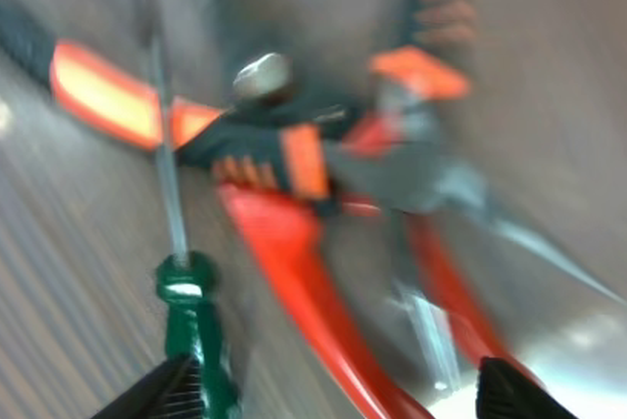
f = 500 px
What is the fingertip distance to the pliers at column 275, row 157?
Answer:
1.9 inches.
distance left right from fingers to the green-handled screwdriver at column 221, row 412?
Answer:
Left by 1.3 inches.
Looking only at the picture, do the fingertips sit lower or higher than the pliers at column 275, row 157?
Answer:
Lower.
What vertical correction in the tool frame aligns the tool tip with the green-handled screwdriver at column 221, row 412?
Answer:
Down by 1.6 inches.
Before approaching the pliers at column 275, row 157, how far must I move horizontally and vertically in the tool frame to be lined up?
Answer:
Left by 0.5 inches, then up by 1.3 inches.
